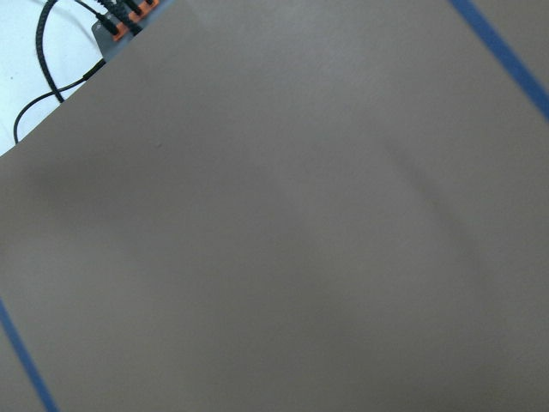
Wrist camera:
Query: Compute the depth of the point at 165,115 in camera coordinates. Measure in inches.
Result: 11.5 in.
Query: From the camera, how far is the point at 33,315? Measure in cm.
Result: 31.1 cm.
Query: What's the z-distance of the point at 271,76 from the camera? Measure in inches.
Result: 10.9 in.
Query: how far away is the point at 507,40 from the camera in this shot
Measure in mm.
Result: 244 mm.
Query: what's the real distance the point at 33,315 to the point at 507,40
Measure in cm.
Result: 38.9 cm.
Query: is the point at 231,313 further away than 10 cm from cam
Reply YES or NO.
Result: YES.
